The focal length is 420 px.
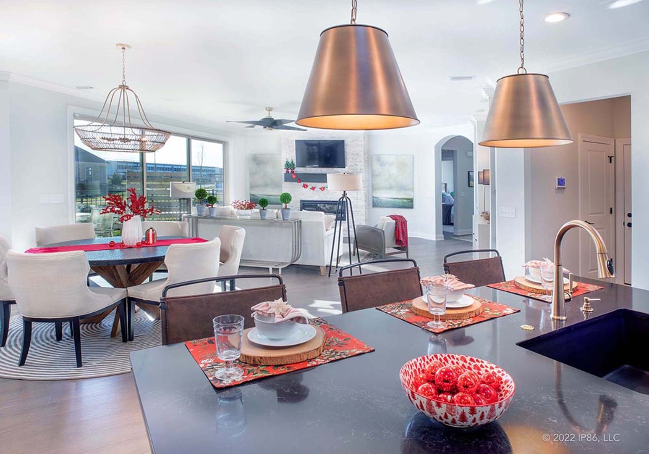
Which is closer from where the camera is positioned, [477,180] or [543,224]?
[543,224]

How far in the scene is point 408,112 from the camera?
1123mm

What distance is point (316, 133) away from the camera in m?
10.1

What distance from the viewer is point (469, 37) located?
3805 millimetres

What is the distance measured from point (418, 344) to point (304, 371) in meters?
0.40

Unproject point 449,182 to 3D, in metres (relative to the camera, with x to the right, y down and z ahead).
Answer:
(4.25, -1.52, 14.34)

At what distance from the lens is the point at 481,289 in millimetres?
2041

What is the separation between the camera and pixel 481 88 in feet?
19.0

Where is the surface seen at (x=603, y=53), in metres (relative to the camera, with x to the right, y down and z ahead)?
(2.65, -1.64, 3.99)

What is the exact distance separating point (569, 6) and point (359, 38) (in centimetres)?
283

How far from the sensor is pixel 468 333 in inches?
56.3

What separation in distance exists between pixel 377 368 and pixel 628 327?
3.94 feet

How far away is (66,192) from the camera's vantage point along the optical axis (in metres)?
5.86

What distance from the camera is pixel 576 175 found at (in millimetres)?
4910

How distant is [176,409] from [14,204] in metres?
5.45

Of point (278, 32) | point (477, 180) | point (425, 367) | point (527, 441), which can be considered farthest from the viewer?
point (477, 180)

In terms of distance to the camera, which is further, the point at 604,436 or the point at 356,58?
the point at 356,58

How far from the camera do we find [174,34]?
3699 millimetres

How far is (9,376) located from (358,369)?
2.86 meters

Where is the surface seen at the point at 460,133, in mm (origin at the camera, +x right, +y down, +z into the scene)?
(2959, -2026, 9188)

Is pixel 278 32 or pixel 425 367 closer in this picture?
pixel 425 367

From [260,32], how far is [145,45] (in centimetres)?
117

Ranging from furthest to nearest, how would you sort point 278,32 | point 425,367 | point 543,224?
point 543,224 → point 278,32 → point 425,367
